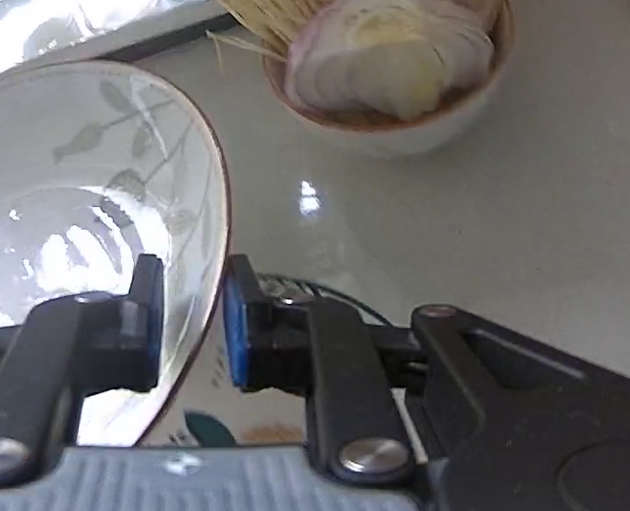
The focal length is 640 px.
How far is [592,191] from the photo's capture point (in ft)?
0.96

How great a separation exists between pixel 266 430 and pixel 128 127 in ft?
0.48

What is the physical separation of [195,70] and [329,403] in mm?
352

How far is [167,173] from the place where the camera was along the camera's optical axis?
0.579 feet

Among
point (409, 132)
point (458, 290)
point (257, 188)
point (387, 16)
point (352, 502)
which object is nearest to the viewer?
point (352, 502)

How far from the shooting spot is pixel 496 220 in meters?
0.30

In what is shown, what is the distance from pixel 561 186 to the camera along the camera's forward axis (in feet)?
0.98

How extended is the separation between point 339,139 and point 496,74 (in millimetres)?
73

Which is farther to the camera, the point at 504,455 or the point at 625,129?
the point at 625,129

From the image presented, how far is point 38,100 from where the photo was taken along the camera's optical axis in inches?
7.77

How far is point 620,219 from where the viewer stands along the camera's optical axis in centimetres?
28.3

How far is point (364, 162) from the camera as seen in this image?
33.3cm

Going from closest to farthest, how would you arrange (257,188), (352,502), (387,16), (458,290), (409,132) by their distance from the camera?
(352,502), (387,16), (409,132), (458,290), (257,188)

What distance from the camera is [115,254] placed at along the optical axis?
18.3cm

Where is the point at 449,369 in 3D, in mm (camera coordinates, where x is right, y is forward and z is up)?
(17, 81, -15)

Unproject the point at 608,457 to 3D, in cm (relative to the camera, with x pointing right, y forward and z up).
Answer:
(3.1, 6.1, -2.2)

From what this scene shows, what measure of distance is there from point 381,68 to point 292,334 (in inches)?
6.65

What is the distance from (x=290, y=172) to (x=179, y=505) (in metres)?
0.29

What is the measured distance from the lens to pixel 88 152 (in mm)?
194

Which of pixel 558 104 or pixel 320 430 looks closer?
pixel 320 430

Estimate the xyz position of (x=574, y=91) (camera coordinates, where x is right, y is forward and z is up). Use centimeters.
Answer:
(14.0, 31.6, 7.9)

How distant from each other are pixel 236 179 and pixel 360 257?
0.281 feet

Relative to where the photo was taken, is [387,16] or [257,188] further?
[257,188]
